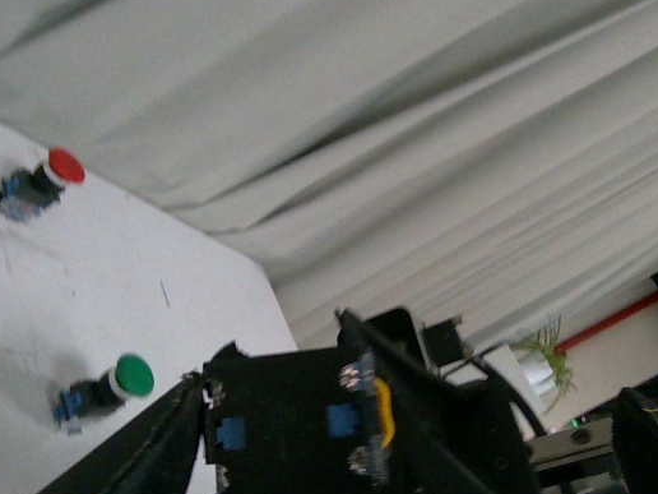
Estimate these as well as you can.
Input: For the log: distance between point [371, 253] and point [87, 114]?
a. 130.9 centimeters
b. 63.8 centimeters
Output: b
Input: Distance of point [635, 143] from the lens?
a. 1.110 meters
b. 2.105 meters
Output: a
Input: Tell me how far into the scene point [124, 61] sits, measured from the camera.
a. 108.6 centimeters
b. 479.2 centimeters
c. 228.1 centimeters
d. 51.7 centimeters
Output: d
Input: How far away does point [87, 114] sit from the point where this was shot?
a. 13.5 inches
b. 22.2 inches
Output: b
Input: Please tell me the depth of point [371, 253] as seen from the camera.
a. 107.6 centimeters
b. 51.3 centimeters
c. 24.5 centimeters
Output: a
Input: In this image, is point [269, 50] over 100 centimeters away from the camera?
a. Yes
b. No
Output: b
